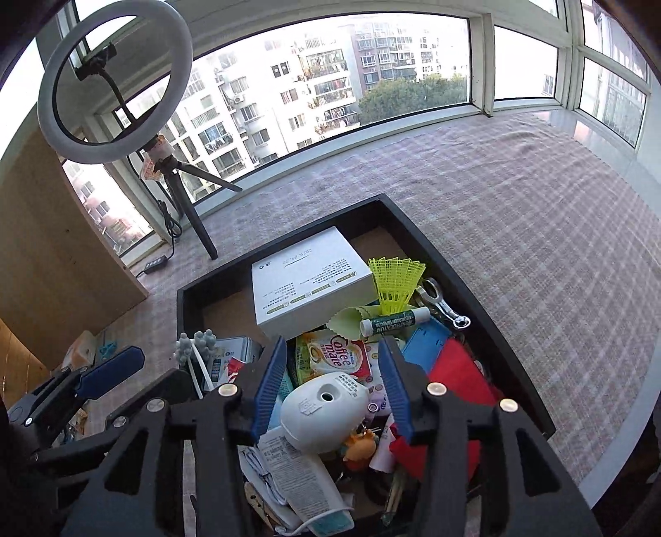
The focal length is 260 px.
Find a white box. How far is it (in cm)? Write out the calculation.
Position in the image: (317, 276)
Edges: (255, 309), (361, 259)
Size in the image = √((361 - 255)² + (309 - 259)²) = 117 px
Actual size ≈ 11.8 cm
Depth = focal length · actual size / size in the image = 260 · 11.8 / 117 = 26.2 cm
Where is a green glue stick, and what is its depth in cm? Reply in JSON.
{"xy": [418, 316], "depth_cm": 23.8}
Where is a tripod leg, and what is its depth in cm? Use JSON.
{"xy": [173, 181], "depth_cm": 32.3}
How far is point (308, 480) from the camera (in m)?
0.15
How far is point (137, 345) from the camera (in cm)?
33.4
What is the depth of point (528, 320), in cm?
23.1
